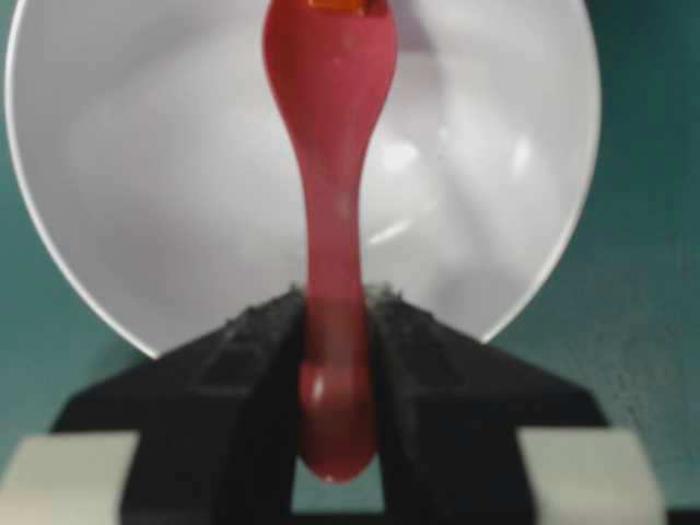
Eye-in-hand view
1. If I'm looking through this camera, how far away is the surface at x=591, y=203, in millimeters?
242
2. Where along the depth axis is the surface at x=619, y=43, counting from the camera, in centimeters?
22.9
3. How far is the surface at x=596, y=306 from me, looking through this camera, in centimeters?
25.2
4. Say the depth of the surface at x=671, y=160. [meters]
0.237
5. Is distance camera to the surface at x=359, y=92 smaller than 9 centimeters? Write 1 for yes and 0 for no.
0
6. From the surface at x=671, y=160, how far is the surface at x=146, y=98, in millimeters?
172
